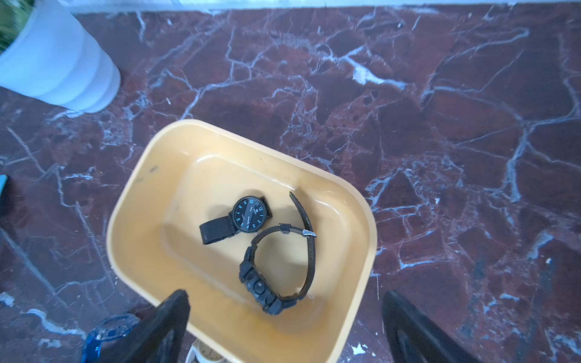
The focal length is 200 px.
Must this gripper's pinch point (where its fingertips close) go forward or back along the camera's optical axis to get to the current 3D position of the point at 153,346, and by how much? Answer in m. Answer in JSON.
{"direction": "back", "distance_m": 0.024}

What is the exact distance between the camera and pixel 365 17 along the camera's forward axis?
27.9 centimetres

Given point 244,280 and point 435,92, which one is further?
point 435,92

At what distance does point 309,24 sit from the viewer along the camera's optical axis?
29.4 cm

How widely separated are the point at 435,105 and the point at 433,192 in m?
0.098

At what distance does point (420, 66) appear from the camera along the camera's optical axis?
0.252 metres

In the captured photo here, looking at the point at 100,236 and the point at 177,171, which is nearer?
the point at 177,171

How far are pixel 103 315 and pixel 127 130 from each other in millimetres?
241

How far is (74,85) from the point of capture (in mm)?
277

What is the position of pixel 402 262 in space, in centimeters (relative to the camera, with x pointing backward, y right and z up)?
(-21.4, 12.5, -7.8)

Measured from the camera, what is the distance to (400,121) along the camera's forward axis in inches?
9.60

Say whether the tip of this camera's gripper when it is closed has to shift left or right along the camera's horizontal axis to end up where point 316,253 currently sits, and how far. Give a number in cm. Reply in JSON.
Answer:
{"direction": "right", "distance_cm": 3.6}

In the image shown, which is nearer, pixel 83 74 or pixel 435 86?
pixel 435 86

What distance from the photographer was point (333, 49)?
27.9 cm

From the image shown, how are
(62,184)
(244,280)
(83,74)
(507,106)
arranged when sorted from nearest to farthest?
(244,280)
(507,106)
(83,74)
(62,184)

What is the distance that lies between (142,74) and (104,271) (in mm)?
283

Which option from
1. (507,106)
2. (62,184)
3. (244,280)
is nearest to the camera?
(244,280)

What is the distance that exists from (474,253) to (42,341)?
0.534 metres

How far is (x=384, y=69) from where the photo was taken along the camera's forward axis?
0.853 ft

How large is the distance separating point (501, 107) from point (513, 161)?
0.191 feet

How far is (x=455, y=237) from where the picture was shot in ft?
0.690

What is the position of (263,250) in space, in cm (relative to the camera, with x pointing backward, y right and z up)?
(-23.9, -2.4, -7.3)

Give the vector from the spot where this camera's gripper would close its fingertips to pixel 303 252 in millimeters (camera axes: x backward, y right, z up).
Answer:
(-135, 22, -22)

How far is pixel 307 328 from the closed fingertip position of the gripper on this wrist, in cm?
14.6

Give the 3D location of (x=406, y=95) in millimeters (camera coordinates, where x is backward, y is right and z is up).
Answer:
(-249, 150, 100)

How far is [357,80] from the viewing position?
0.866ft

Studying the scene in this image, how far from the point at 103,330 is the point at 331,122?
34.4 centimetres
